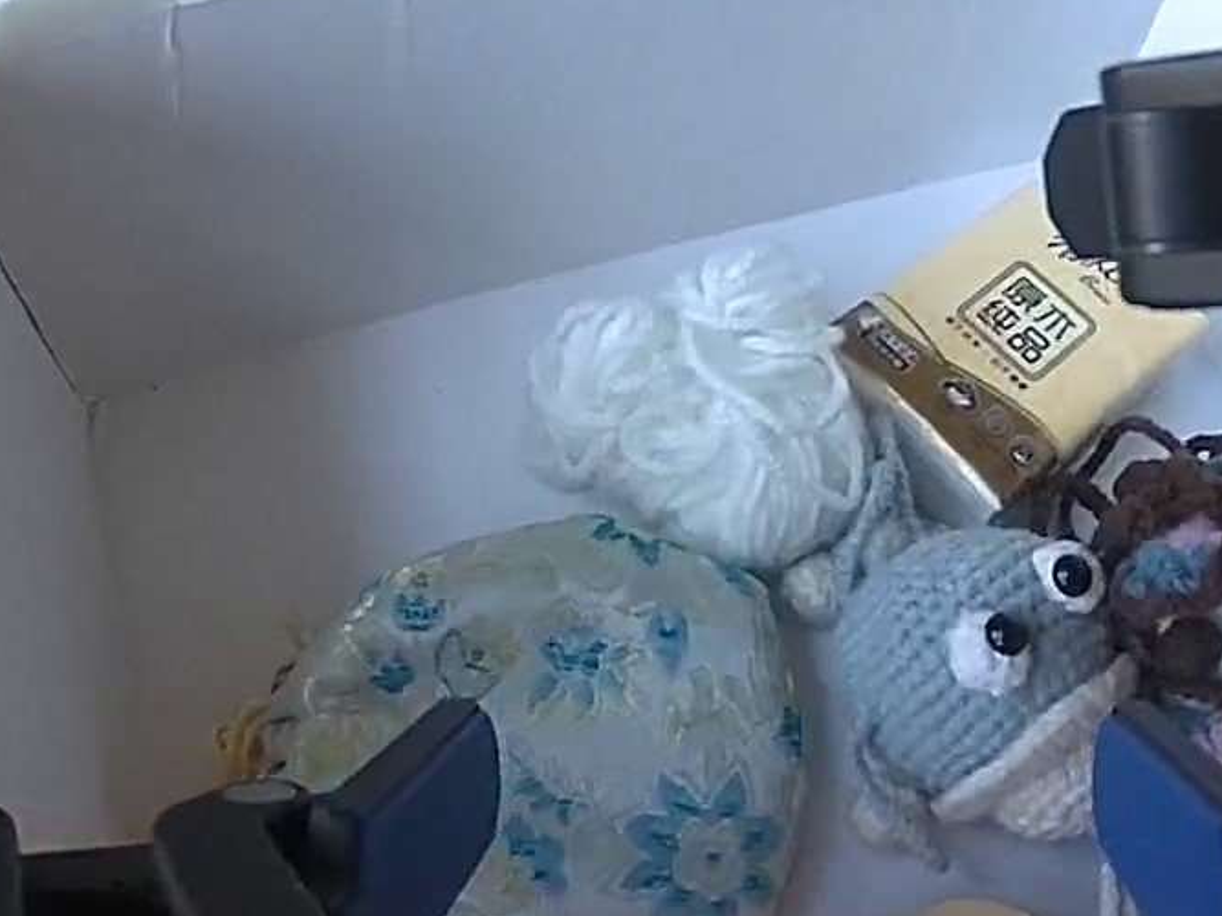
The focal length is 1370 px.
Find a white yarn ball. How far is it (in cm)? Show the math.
Location: (700, 414)
Endpoints: (650, 297), (753, 572)
Size in pixels = sqrt((753 - 650)^2 + (572 - 297)^2) = 294 px
Real size: about 5.3 cm
Distance = focal length * real size / size in pixels = 1370 * 5.3 / 294 = 24.7 cm
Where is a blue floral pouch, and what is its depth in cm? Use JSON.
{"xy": [581, 726], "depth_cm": 22.3}
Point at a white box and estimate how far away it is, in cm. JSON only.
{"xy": [215, 103], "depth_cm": 21.4}
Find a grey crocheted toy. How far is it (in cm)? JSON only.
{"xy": [984, 653], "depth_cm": 21.2}
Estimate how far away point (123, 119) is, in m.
0.207
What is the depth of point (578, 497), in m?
0.270
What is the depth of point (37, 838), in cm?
16.4
